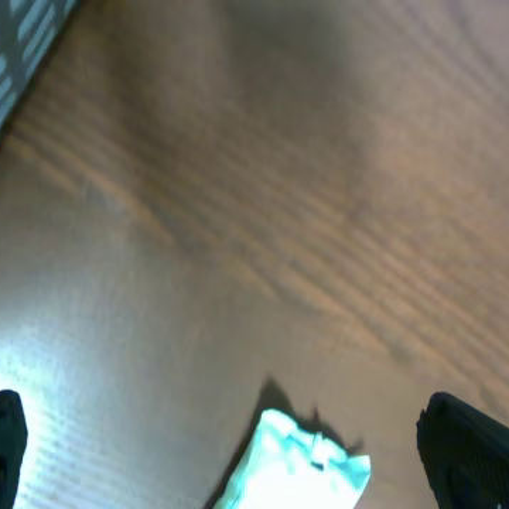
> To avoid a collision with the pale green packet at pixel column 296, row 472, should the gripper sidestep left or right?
left
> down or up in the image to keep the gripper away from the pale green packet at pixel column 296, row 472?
up
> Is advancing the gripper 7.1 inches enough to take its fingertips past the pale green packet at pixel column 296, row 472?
yes
